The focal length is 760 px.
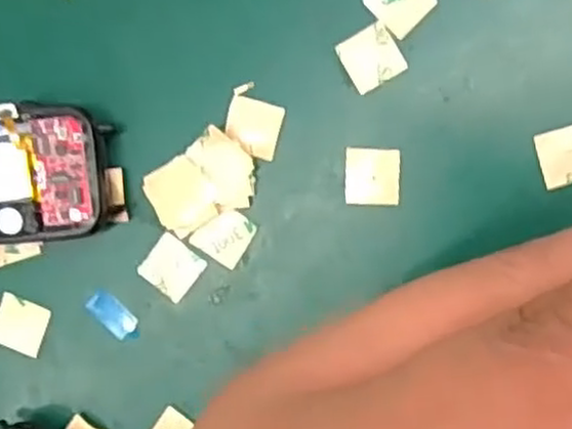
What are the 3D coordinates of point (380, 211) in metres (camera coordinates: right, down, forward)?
(0.028, -0.001, 0.218)

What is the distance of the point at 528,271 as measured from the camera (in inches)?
4.63

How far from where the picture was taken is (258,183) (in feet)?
0.734

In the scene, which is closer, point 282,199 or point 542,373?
point 542,373

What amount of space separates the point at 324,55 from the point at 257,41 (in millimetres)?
20

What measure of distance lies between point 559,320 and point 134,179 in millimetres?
156

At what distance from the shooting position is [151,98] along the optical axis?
0.230 metres

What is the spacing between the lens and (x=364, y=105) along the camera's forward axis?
21.7 cm

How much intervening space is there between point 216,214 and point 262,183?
0.053ft

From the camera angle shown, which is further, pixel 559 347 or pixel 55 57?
pixel 55 57

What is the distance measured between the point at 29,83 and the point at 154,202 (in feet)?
0.167

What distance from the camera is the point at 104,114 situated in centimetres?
23.1

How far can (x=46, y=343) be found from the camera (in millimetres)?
240

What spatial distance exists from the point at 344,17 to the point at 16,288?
12.6 cm

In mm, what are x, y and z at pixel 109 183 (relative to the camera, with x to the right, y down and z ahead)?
(-49, -9, 227)

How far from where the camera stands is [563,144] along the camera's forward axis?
206mm

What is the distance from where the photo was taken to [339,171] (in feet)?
0.719

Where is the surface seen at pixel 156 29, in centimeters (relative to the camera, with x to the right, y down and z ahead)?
(-3.6, -5.3, 22.8)

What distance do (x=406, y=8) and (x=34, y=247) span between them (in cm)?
13.0

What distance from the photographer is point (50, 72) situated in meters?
0.236

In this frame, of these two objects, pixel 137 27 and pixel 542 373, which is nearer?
pixel 542 373
